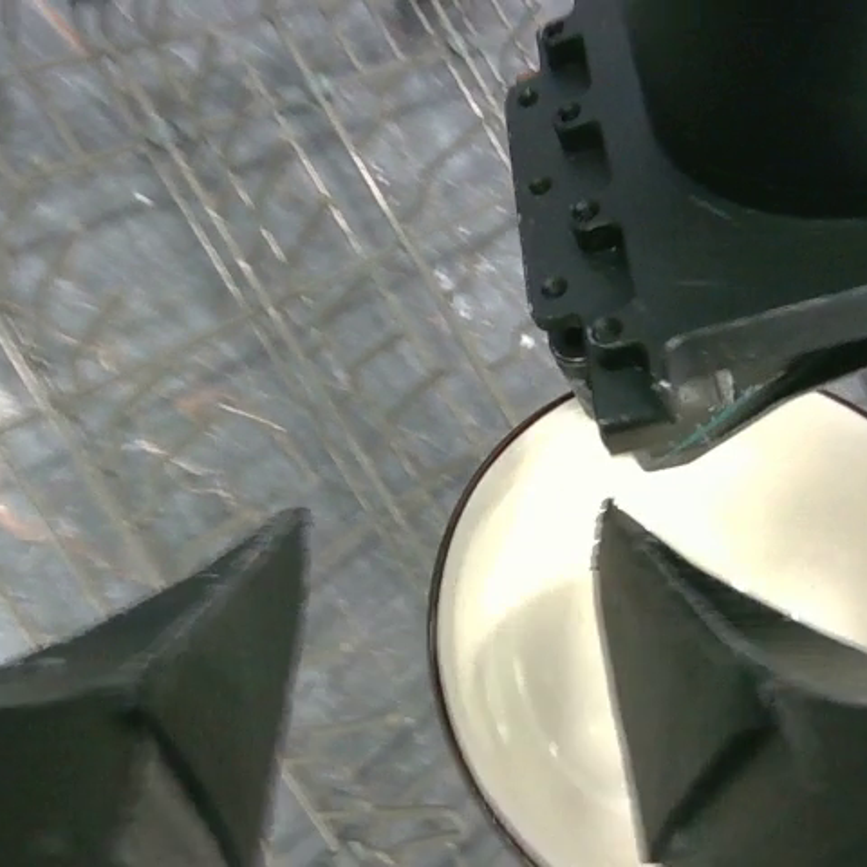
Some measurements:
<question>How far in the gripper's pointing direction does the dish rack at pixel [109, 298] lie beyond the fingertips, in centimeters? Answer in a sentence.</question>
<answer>The gripper's remaining advance to be level with the dish rack at pixel [109, 298] is 19.8cm.</answer>
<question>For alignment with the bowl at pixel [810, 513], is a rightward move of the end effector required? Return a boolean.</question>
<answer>True</answer>
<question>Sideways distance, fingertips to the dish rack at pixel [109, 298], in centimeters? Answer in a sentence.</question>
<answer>The horizontal offset in the image from the tool tip to the dish rack at pixel [109, 298] is 16.2cm to the left.</answer>
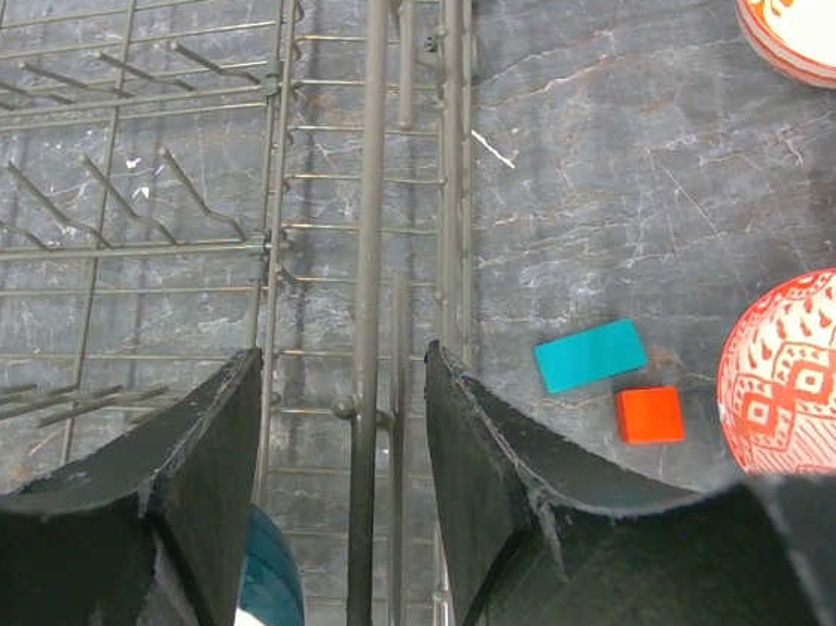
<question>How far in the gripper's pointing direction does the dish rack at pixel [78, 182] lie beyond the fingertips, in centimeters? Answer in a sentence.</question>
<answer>The gripper's remaining advance to be level with the dish rack at pixel [78, 182] is 26.1cm.</answer>
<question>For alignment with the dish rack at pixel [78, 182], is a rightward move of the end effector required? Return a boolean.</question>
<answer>False</answer>
